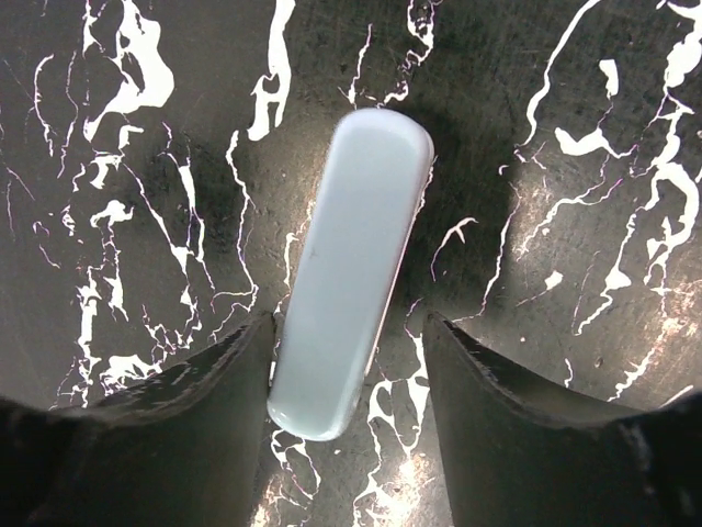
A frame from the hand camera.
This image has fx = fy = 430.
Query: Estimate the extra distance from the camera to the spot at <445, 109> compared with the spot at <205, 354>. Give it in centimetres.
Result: 4.3 centimetres
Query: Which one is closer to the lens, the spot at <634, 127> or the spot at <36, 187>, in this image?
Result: The spot at <634, 127>
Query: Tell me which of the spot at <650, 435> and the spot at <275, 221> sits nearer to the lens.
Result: The spot at <650, 435>
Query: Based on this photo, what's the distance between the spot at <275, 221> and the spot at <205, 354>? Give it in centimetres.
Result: 7.9 centimetres
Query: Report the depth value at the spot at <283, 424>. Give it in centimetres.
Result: 13.7 centimetres
